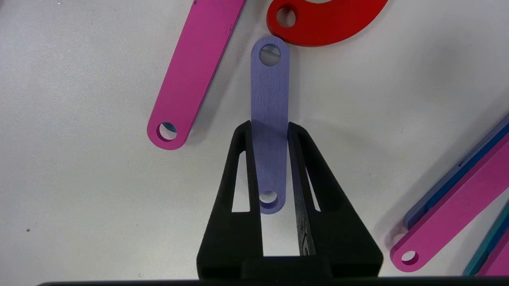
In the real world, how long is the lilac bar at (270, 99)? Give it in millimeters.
85
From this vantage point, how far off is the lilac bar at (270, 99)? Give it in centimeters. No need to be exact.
12
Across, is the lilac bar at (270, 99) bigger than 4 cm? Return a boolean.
false
